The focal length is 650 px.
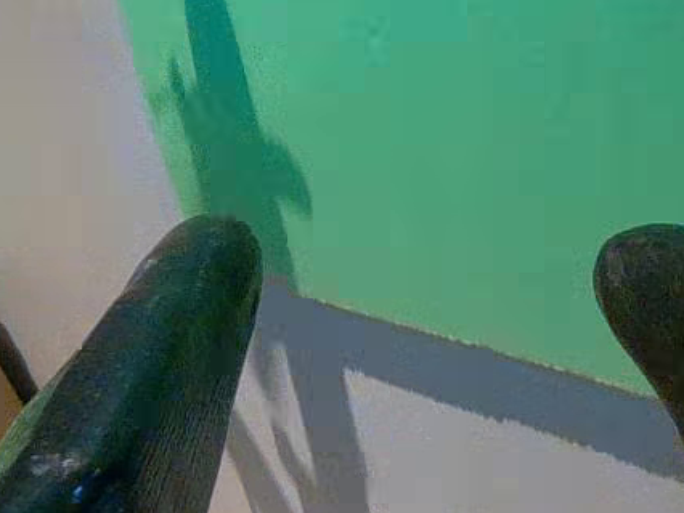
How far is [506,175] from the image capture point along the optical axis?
226 mm

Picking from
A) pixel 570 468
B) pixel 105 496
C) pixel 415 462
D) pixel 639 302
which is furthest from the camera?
pixel 415 462

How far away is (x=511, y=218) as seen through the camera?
23.3cm

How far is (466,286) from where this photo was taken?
0.868 feet

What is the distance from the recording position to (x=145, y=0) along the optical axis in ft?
0.99

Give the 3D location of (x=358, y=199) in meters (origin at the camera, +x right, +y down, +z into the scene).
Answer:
(0.008, -0.025, 0.279)

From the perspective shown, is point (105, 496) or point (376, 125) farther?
point (376, 125)

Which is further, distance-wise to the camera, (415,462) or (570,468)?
(415,462)

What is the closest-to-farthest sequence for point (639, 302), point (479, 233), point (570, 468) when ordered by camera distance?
point (639, 302) → point (479, 233) → point (570, 468)

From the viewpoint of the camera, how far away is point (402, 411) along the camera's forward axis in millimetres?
363

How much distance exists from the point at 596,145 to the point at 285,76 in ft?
0.43

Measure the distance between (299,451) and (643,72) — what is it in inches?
14.21

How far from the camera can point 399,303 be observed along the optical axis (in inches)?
11.66

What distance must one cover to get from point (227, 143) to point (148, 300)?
0.824 feet

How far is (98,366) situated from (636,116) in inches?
6.84

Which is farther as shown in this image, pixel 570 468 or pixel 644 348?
pixel 570 468

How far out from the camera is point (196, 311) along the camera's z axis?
0.07 metres

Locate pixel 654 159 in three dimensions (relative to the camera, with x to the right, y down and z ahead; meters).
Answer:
(0.096, -0.030, 0.191)

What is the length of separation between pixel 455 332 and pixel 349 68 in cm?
12.1

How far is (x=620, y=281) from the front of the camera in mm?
94

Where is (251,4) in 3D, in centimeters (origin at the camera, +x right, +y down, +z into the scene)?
(-3.7, -10.3, 26.2)

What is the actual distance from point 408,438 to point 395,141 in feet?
0.63

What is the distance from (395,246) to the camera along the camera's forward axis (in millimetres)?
279
